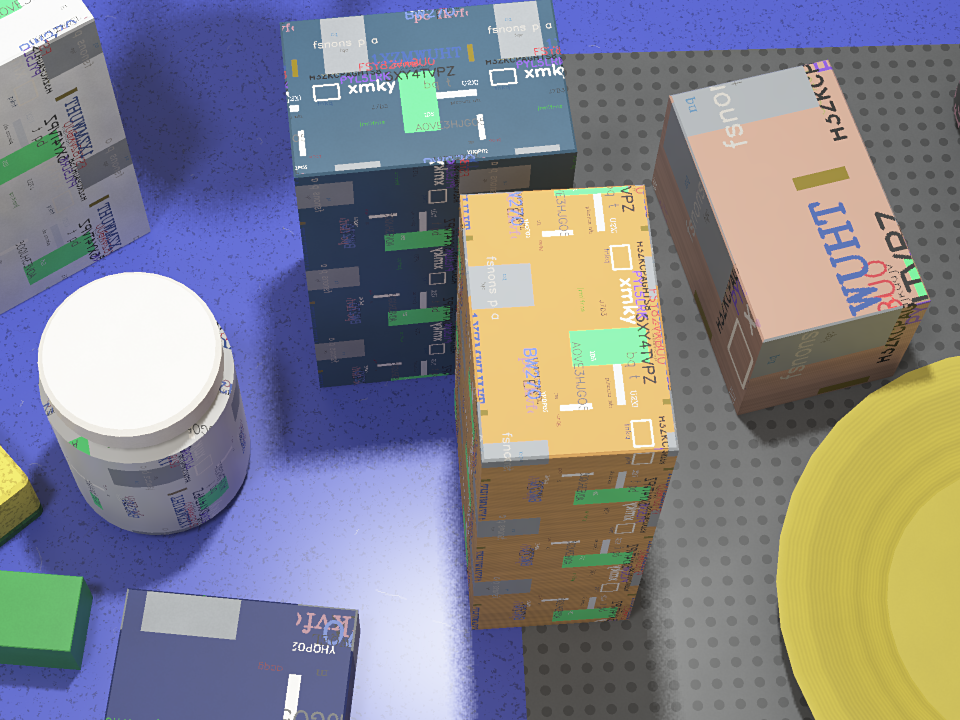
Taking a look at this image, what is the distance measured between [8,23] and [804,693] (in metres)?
0.39

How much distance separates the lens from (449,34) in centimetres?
68.2

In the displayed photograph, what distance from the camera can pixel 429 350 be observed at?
79.1 cm

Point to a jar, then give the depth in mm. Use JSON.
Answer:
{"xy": [145, 402], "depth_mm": 697}

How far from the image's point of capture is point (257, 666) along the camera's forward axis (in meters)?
0.73

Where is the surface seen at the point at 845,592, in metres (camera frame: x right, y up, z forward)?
(0.144, -0.092, 0.767)

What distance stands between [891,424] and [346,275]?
0.776 feet

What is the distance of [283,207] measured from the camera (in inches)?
33.42

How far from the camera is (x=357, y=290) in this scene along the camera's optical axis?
736 mm

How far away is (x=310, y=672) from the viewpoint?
2.394 ft

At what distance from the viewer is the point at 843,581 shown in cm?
76.9

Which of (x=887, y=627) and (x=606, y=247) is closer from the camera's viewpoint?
(x=606, y=247)

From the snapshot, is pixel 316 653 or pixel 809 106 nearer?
pixel 316 653

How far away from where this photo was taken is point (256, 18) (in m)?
0.89

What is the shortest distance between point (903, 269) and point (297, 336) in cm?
25.2

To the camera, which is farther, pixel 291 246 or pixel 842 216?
pixel 291 246

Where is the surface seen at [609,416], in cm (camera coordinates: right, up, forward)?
(4.1, -1.8, 61.8)

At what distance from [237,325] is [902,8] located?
343 mm
